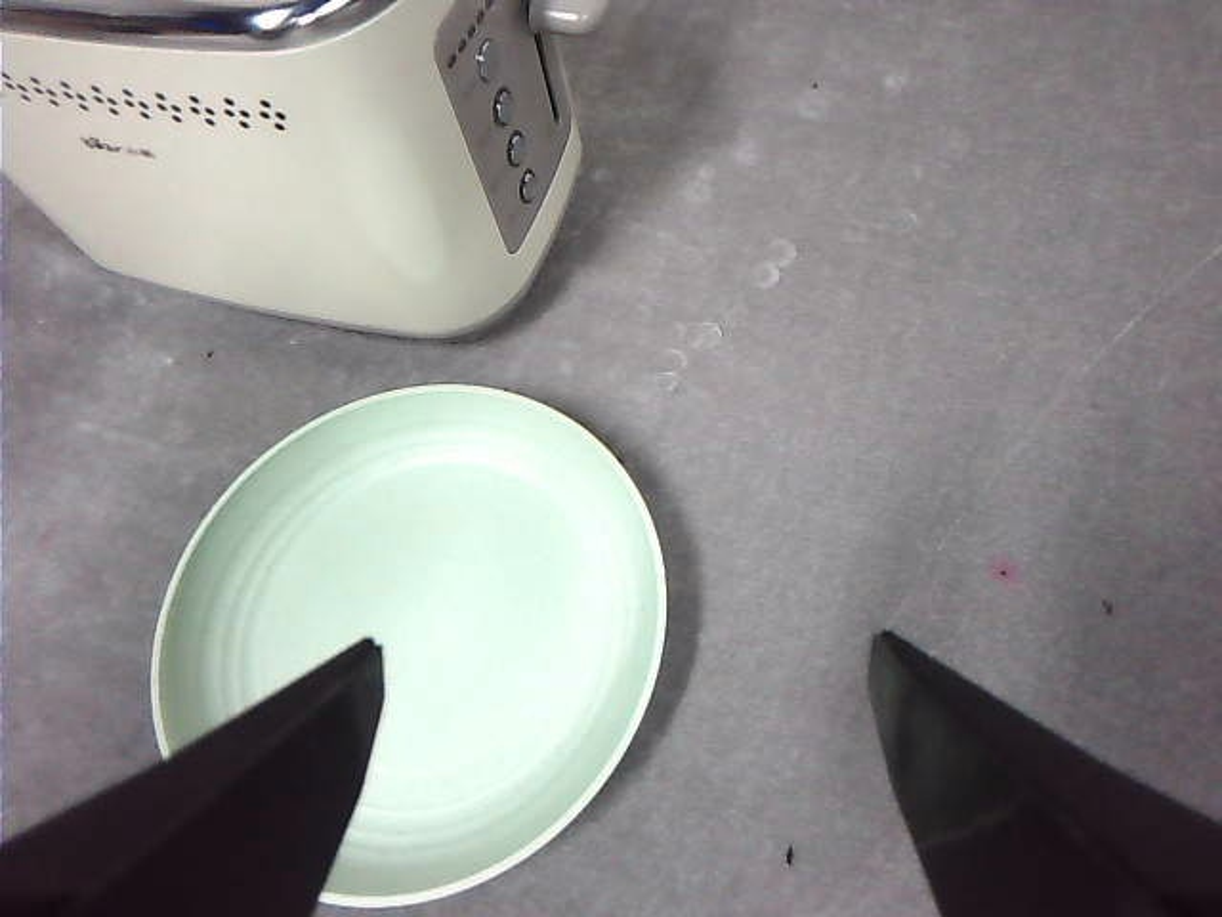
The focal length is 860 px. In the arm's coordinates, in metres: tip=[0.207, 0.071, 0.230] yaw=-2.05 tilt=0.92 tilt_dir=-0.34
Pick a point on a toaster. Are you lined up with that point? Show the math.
Toaster: at (358, 163)
Spot straight below the gripper: (731, 846)
Offset right in the picture ~ -0.110 m
Offset up in the picture ~ 0.203 m
Picture right, in the arm's axes = (cos(yaw), sin(yaw)) = (cos(-2.05), sin(-2.05)) = (-0.461, -0.887)
Picture up, in the arm's axes = (-sin(yaw), cos(yaw)) = (0.887, -0.461)
Move = offset right * picture right + offset up * picture up = -0.110 * (-0.461, -0.887) + 0.203 * (0.887, -0.461) = (0.231, 0.004) m
Goal = tip + move = (0.207, 0.071) + (0.231, 0.004) = (0.438, 0.075) m
Distance to move = sqrt(0.231**2 + 0.004**2) = 0.231 m
Lined up (within 0.02 m)? 0.231 >= 0.02, so no
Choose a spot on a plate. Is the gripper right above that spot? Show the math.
Plate: at (451, 524)
Spot straight below the gripper: (731, 846)
Offset right in the picture ~ -0.111 m
Offset up in the picture ~ 0.125 m
Picture right, in the arm's axes = (cos(yaw), sin(yaw)) = (cos(-2.05), sin(-2.05)) = (-0.461, -0.887)
Picture up, in the arm's axes = (-sin(yaw), cos(yaw)) = (0.887, -0.461)
Move = offset right * picture right + offset up * picture up = -0.111 * (-0.461, -0.887) + 0.125 * (0.887, -0.461) = (0.162, 0.041) m
Goal = tip + move = (0.207, 0.071) + (0.162, 0.041) = (0.369, 0.112) m
Distance to move = sqrt(0.162**2 + 0.041**2) = 0.167 m
Lined up (within 0.02 m)? 0.167 >= 0.02, so no
